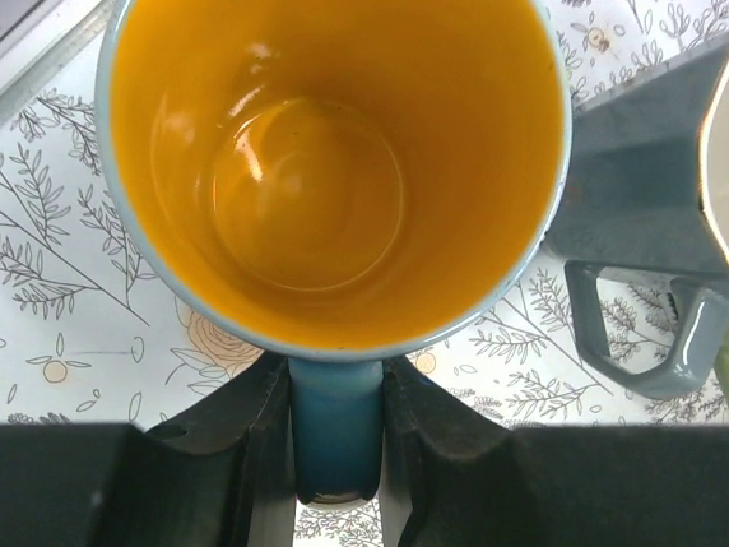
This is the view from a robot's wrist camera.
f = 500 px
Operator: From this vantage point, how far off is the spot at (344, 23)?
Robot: 119 millimetres or so.
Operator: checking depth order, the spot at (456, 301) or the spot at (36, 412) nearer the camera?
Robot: That's the spot at (456, 301).
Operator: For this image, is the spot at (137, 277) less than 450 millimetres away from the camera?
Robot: Yes.
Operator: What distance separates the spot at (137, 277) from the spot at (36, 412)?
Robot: approx 69 millimetres
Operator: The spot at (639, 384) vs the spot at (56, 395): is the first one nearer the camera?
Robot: Yes.
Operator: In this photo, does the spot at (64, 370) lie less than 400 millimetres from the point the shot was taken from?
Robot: Yes.
